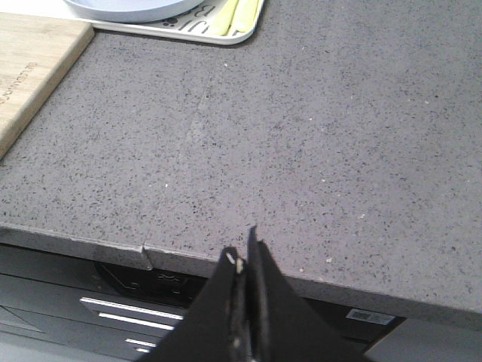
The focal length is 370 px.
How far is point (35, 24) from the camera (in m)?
0.45
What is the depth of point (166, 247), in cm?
28.3
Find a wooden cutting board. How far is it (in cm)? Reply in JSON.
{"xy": [39, 47], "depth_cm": 41.7}
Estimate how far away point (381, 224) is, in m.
0.29
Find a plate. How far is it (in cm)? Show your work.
Position in the image: (109, 11)
Edge pixels: (74, 11), (186, 11)
Size in pixels = 186 - 74 = 112 px
Real size ≈ 13.2 cm
Distance from the camera = focal length × real size / size in pixels = 370 × 13.2 / 112 = 43.6 cm
